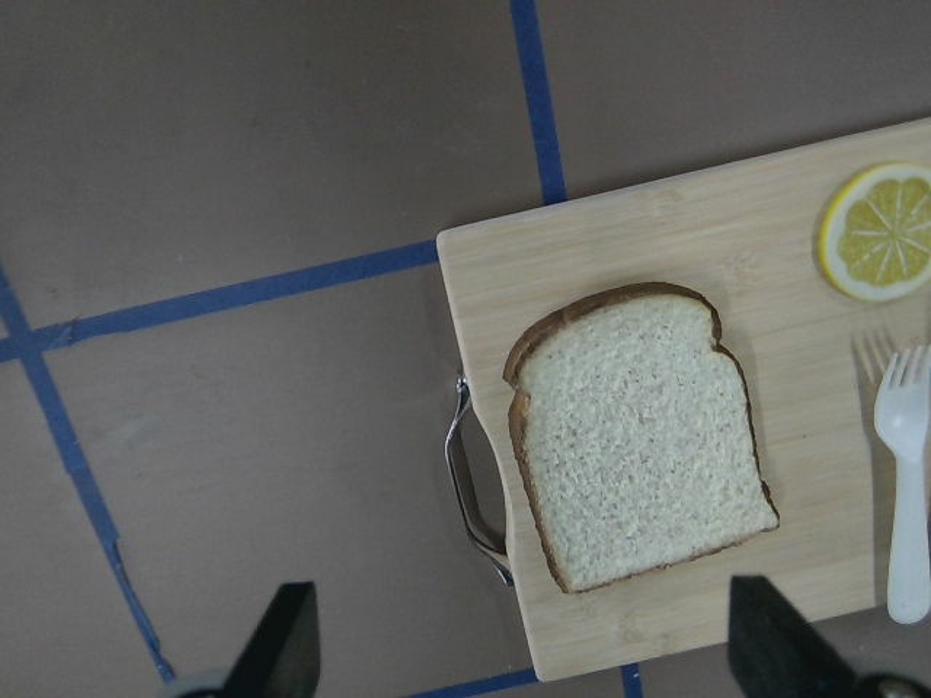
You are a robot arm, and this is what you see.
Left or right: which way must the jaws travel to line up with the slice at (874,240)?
Right

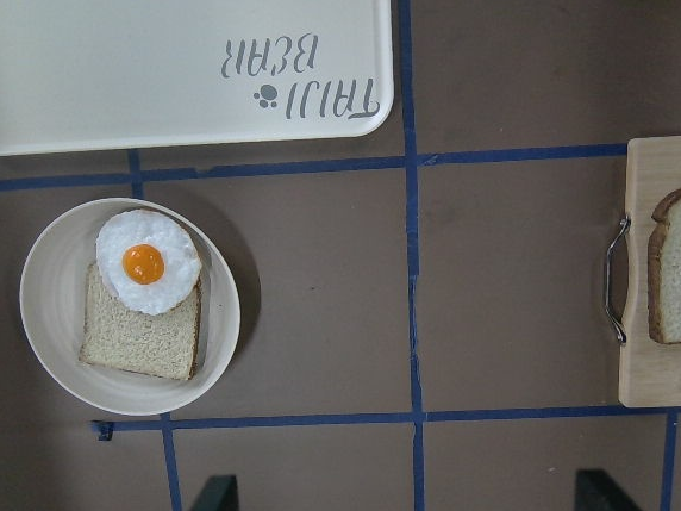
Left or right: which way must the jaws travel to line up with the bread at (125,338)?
Left

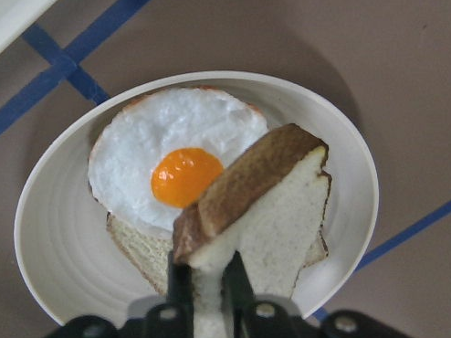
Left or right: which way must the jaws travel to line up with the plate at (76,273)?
Left

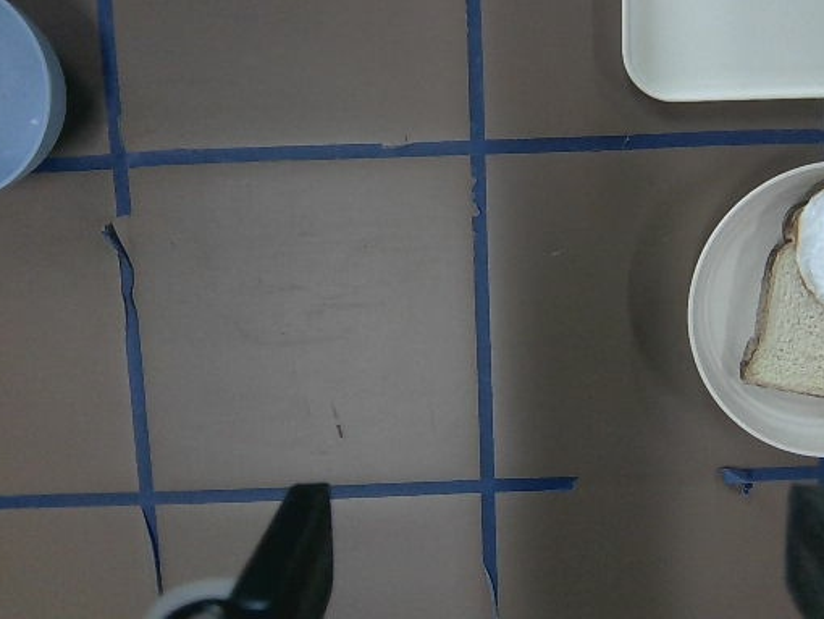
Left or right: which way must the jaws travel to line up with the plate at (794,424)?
Right

